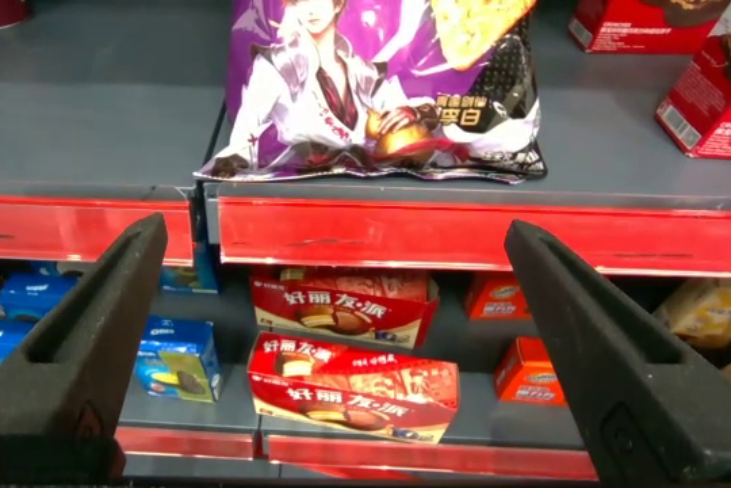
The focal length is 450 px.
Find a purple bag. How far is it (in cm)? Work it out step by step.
Position in the image: (381, 88)
Endpoints: (228, 91), (535, 91)
Size in the image = 535 − 228 = 307 px
True size ≈ 15.4 cm
Depth = focal length × true size / size in the image = 450 × 15.4 / 307 = 22.6 cm
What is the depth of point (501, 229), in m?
0.249
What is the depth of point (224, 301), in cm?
65.7
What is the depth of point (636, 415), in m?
0.072
